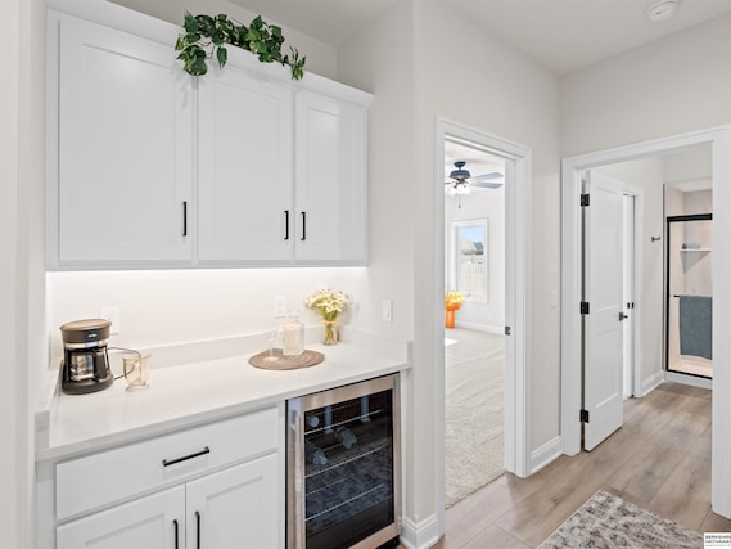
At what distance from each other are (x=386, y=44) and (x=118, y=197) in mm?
1585

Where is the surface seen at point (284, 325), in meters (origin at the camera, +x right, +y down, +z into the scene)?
(-0.43, 0.27, 2.04)

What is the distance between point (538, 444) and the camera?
9.23 ft

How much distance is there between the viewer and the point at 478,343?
6687 mm

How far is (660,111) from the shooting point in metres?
2.55

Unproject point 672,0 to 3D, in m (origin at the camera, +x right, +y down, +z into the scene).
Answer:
(1.64, -1.46, 2.13)

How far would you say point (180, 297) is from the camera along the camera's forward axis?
76.9 inches

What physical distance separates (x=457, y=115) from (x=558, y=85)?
139cm

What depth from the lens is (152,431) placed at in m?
1.26

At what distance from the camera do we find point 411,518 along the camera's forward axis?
201cm

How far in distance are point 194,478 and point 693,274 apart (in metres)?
5.65

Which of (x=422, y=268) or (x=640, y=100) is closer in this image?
(x=422, y=268)

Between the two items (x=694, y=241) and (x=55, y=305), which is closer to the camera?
(x=55, y=305)

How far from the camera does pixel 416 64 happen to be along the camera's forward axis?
199cm

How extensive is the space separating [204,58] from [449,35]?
133cm

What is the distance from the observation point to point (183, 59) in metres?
1.59

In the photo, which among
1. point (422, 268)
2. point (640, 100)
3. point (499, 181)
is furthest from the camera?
point (499, 181)

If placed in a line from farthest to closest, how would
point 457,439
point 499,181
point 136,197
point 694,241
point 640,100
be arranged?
1. point 499,181
2. point 694,241
3. point 457,439
4. point 640,100
5. point 136,197

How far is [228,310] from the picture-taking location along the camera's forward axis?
2.11 m

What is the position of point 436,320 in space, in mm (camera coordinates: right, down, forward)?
(379, 250, 2117)

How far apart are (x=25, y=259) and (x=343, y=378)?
121cm

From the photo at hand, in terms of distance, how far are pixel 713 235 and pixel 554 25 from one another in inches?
61.0
